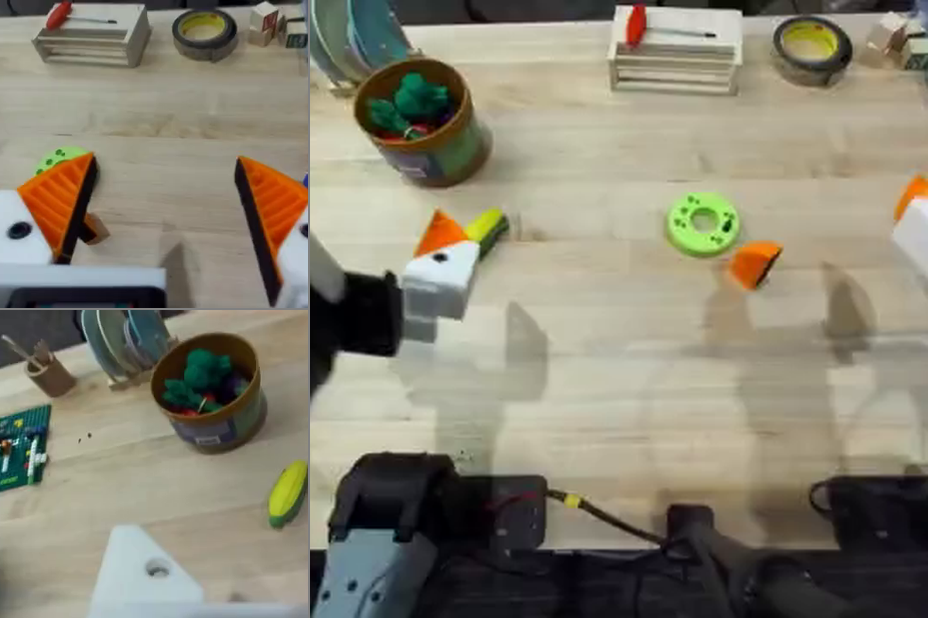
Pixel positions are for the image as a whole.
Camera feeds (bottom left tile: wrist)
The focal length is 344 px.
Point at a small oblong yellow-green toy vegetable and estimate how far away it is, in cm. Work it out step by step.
Pixel: (289, 490)
Opposite edges: (271, 525), (304, 460)
Apparent size = √((304 − 271)² + (525 − 460)²) = 73 px
Actual size ≈ 9.0 cm
Depth = focal length × actual size ÷ apparent size = 344 × 9.0 ÷ 73 = 42.4 cm
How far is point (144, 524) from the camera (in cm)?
46.7
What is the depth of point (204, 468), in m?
0.479
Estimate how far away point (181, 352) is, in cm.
46.4
